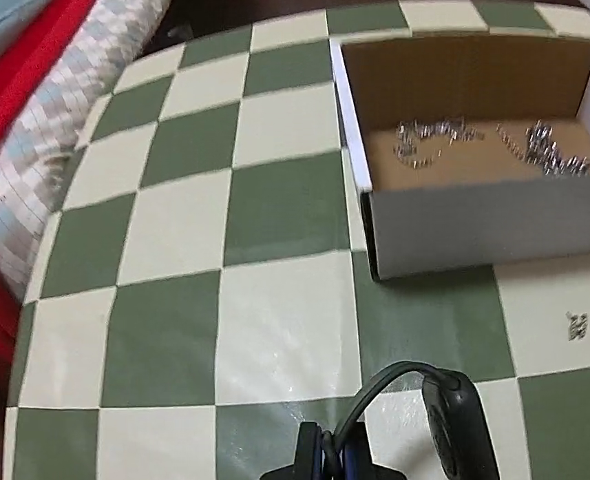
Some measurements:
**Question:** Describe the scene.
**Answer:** An open box with a brown inside and grey and white outer sides sits on a green and cream checked surface, with silvery chain-like items inside it. Another small silvery item lies on the surface at the right, and black gripper parts with a cable show at the bottom. Red and patterned fabric is visible at the upper left.

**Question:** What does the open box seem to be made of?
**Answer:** It seems to be made of cardboard.

**Question:** Range to the spot located at (458, 441) (mm)? A rough figure will do. Format: JSON
**Answer:** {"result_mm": 97}

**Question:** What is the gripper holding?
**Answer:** Nothing that can be seen.

